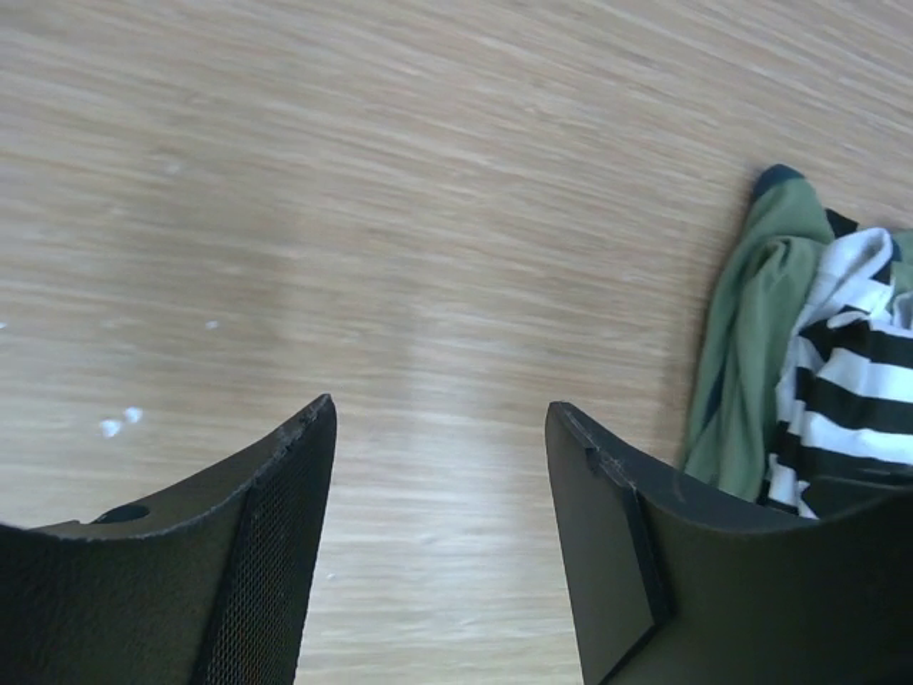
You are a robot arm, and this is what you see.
Left or right of the claw is the green cloth near (765,281)? Reply in plain English.
Answer: Measured against the claw, the green cloth near (765,281) lies right.
Along the tool's pointing axis, how far past the tip is the striped cloth near (845,388)? Reply in plain English.
Answer: The forward distance from the fingertips along the gripper's axis to the striped cloth near (845,388) is 90 millimeters.
What's the distance from my viewpoint to the green cloth near (765,281)? Reply in plain English.
Answer: As far as I can tell, the green cloth near (765,281) is 313 millimeters from the camera.
Lateral offset, tool tip to the striped cloth near (845,388)? Reply in plain English.
Answer: Measured left/right from the fingertips, the striped cloth near (845,388) sits 213 millimeters to the right.
